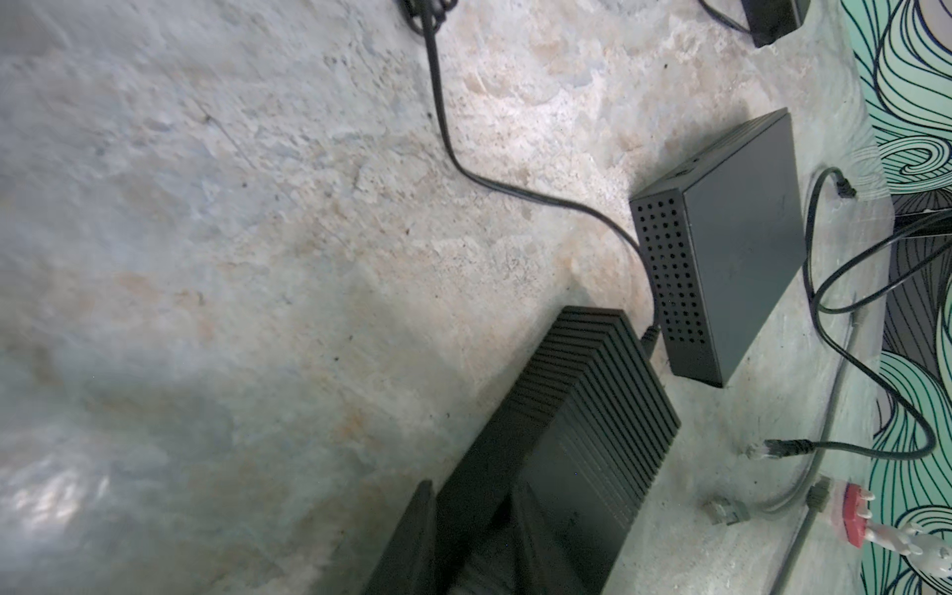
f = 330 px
(1) With pixel x increasing to the right, is the image centre's x minus the perforated black box located at (722, 259)'s x-coordinate negative or positive?
a) positive
b) negative
Solution: b
(2) Were the switch located at (593, 412) dragged directly toward the gripper, would it drift right or left in this view?
a) left
b) right
Solution: a
(3) Would panning the wrist camera slightly left bring the perforated black box located at (722, 259) nearer the image centre?
a) yes
b) no
Solution: b
